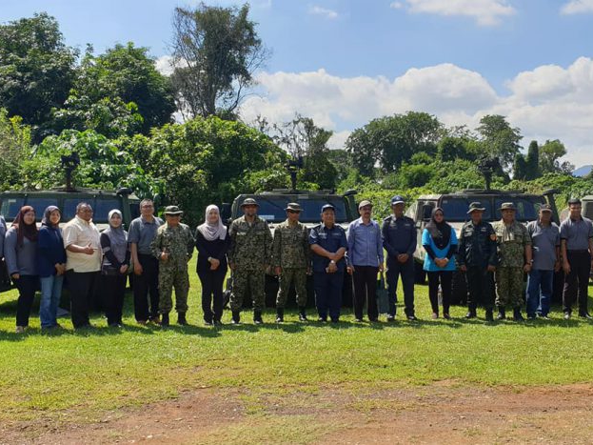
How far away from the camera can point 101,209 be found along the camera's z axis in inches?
426

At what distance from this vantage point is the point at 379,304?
8678 mm

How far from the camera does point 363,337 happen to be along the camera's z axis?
24.5 feet

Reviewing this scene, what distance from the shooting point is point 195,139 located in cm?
2653

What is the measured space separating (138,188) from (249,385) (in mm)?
13581

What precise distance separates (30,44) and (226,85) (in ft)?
37.3

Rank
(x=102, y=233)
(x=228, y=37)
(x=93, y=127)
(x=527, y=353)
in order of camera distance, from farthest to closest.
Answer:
(x=228, y=37) > (x=93, y=127) > (x=102, y=233) > (x=527, y=353)

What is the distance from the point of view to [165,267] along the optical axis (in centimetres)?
819

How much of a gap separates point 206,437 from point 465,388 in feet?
7.48

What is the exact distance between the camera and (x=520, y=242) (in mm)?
8606

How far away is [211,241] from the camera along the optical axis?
27.0ft

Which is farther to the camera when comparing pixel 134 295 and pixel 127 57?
pixel 127 57

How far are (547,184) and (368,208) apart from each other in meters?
30.5

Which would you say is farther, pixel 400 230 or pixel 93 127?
pixel 93 127

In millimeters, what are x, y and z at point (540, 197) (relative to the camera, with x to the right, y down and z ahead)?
(4046, -411, 11145)

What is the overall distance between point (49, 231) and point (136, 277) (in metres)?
1.11

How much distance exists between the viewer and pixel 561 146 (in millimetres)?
62288

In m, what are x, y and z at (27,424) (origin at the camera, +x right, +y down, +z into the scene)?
(-1.90, 1.42, 4.91)

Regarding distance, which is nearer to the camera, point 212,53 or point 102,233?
point 102,233

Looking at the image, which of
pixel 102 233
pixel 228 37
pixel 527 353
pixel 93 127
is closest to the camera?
pixel 527 353

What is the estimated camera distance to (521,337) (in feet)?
24.6

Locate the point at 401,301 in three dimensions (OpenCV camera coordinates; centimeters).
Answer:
(164, 124, 1063)

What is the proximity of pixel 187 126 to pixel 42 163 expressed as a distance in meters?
8.98
